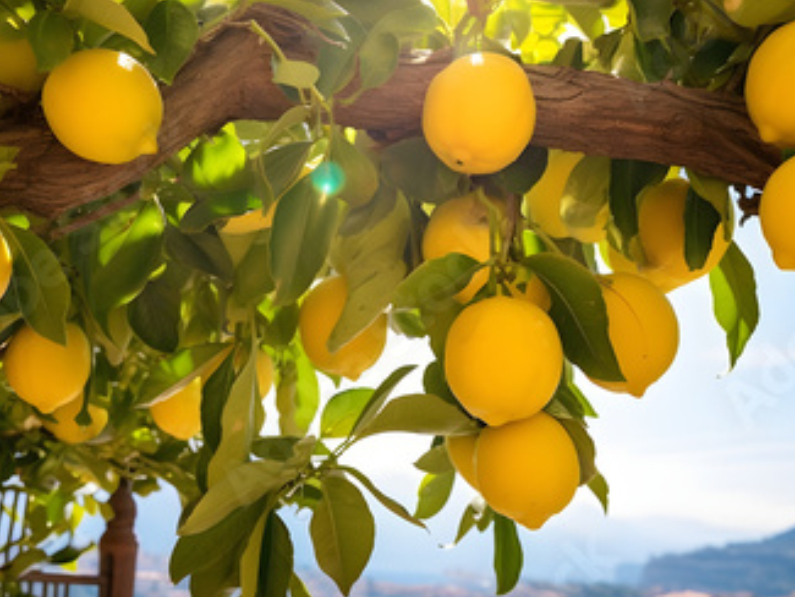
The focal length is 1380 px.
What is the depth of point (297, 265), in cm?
76.0
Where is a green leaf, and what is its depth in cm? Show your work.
Pixel: (578, 314)
Edge pixels: (549, 253), (610, 380)
Size in the image = √((610 − 549)² + (380 − 253)²) = 141 px
Actual size ≈ 7.8 cm
Distance from the camera = focal length × actual size ÷ size in the image = 1380 × 7.8 ÷ 141 = 76.3 cm
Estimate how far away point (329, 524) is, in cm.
80.0
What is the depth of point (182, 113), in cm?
82.1
